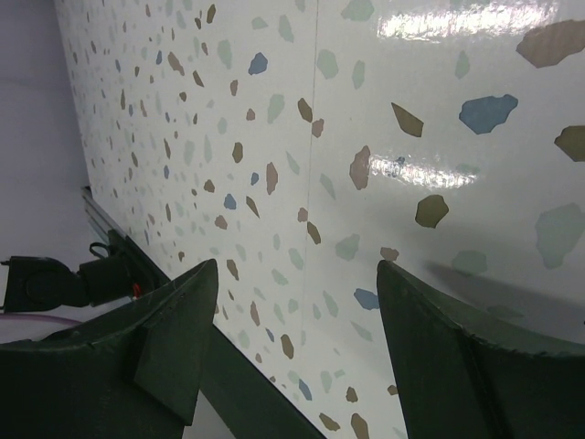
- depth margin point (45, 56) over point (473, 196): 46.1 cm
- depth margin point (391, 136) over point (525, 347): 9.2 cm
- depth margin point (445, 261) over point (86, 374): 8.8 cm
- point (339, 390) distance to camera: 22.1 cm
